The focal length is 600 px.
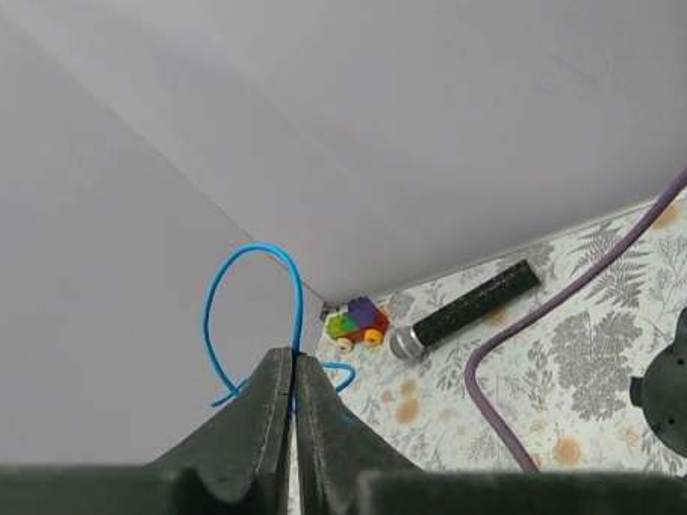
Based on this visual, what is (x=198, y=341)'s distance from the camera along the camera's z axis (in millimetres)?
915

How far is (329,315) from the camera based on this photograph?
3.760 feet

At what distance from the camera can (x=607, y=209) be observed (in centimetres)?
87.2

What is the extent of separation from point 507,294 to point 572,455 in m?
0.25

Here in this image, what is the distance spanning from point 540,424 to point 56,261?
651mm

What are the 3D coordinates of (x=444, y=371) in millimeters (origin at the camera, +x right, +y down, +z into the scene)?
(141, 161, 840)

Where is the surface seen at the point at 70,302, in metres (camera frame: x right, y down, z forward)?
(-0.370, 0.060, 0.777)

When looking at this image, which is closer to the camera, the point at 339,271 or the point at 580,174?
the point at 580,174

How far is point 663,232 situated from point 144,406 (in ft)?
2.35

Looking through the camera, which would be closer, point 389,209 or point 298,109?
point 298,109

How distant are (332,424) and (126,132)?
3.092 ft

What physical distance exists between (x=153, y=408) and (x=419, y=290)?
46.4 centimetres

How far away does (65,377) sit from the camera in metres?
0.74

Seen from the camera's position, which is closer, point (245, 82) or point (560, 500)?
point (560, 500)

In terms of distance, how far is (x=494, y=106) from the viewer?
0.80 m

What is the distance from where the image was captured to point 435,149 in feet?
2.82

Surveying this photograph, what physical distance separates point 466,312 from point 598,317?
0.573ft

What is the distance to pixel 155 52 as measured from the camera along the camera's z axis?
2.769ft

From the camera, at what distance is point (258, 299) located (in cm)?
104.0

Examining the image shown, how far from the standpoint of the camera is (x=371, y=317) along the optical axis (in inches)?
38.05

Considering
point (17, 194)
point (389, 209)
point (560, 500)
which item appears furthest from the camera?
point (389, 209)

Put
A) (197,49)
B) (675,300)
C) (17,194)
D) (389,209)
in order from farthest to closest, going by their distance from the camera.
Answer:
(389,209) → (197,49) → (17,194) → (675,300)

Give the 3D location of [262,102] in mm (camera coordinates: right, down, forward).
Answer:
(-118, -223, 866)
